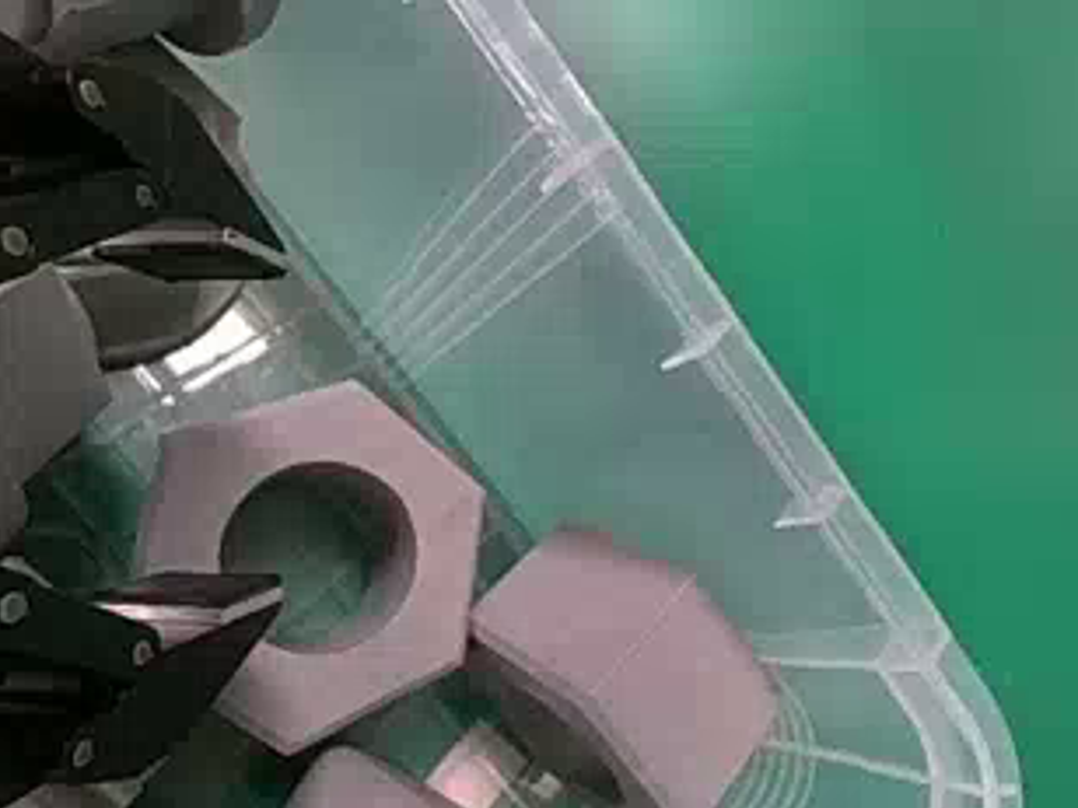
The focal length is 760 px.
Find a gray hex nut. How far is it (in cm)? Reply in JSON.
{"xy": [617, 662], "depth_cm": 18.9}
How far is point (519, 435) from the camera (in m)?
0.243
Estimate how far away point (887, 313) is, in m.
0.429
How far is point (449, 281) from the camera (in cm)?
21.8
